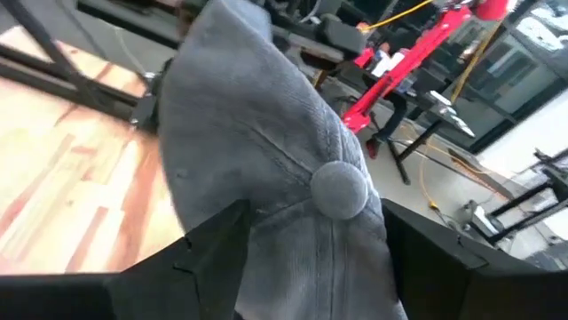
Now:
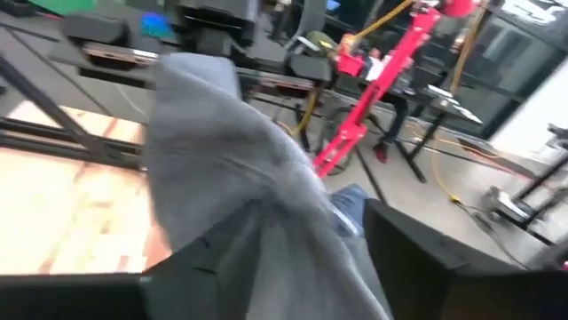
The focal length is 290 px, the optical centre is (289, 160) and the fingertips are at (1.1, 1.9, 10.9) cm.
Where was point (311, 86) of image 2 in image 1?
[342, 59]
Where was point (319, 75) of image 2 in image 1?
[355, 46]
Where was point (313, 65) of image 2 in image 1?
[351, 34]
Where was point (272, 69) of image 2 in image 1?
[303, 33]
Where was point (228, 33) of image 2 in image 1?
out of view
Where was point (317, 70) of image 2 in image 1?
[353, 41]
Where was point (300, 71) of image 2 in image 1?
[336, 39]
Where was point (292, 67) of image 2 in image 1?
[327, 32]
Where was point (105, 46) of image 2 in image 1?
out of view
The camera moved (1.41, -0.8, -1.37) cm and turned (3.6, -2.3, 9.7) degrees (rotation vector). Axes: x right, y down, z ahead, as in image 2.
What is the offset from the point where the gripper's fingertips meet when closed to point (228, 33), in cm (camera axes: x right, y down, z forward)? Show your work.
Same point in image 1: out of view, so can't triangulate
Estimated depth ≈ 21.0 cm
Right of the camera = (x − centre x) × depth / focal length = (228 − 289) × 21.0 / 290 = -4.4 cm
Down from the camera = (y − centre y) × depth / focal length = (33 − 160) × 21.0 / 290 = -9.2 cm
Offset = (right, down, depth) − fingertips = (-4.4, -9.2, 21.0) − (1.1, 1.9, 10.9) = (-5.5, -11.1, 10.1) cm
Between the fingers? no
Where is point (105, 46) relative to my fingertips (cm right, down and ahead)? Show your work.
Same point in image 1: out of view, so can't triangulate
Estimated depth ≈ 18.6 cm
Right of the camera ≈ -12.0 cm
Down from the camera ≈ -7.4 cm
Offset = (right, down, depth) − fingertips = (-12.0, -7.4, 18.6) − (1.1, 1.9, 10.9) = (-13.1, -9.3, 7.7) cm
Between the fingers? no
